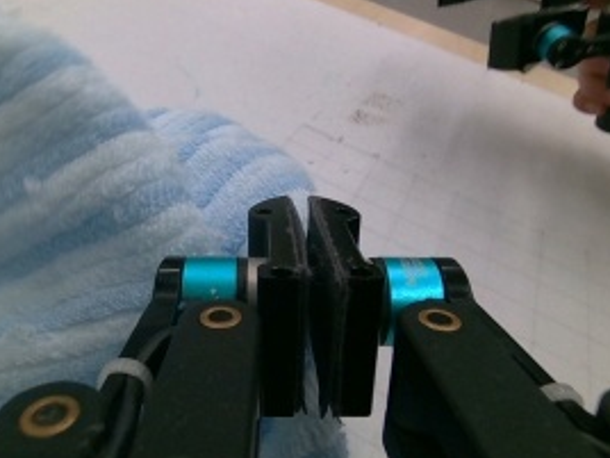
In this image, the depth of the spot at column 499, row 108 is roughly 382 millimeters.
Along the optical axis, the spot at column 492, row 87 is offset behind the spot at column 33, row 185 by 290 millimeters.
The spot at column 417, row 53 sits 419 millimeters from the camera.
